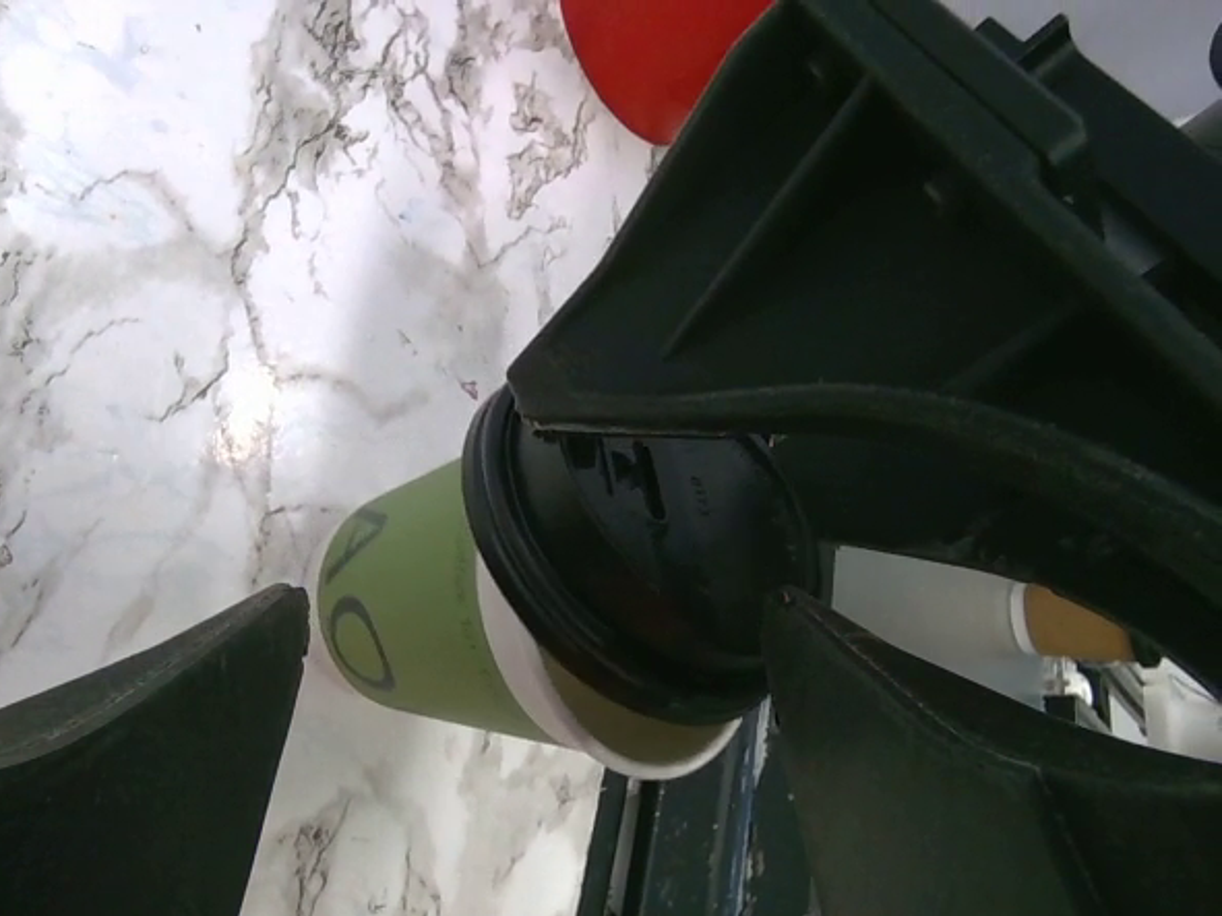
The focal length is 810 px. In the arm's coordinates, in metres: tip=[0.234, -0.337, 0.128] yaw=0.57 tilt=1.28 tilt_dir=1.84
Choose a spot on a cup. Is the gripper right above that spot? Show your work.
Cup: at (418, 621)
Spot straight below the gripper: (531, 608)
Offset right in the image: about 0.002 m
Offset up in the image: about 0.003 m
Image right, in the arm's axes = (cos(yaw), sin(yaw)) = (cos(0.57), sin(0.57)) = (0.842, 0.540)
Image up, in the arm's axes = (-sin(yaw), cos(yaw)) = (-0.540, 0.842)
Move = offset right * image right + offset up * image up = 0.002 * (0.842, 0.540) + 0.003 * (-0.540, 0.842) = (0.000, 0.004) m
New position = tip + move = (0.234, -0.337) + (0.000, 0.004) = (0.234, -0.333) m
Distance to move = sqrt(0.000^2 + 0.004^2) = 0.004 m
Lined up (within 0.02 m)? 0.004 < 0.02, so yes
